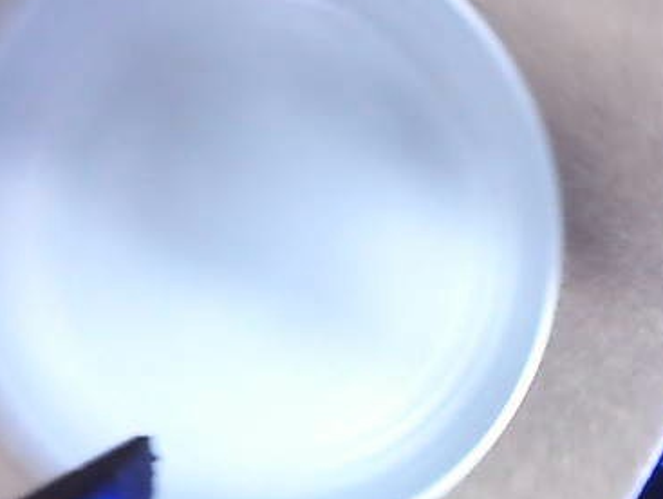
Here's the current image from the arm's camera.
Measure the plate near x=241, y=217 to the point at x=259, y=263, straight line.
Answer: About 1.6cm
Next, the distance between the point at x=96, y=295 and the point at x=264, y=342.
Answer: About 6.2cm
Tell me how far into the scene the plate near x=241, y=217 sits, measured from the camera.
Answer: About 27.7cm
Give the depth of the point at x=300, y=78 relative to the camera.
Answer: About 26.7cm
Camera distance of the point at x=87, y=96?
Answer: About 28.6cm
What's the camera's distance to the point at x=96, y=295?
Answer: About 29.2cm
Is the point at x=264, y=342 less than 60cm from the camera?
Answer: Yes
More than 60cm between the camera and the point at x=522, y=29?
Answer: No
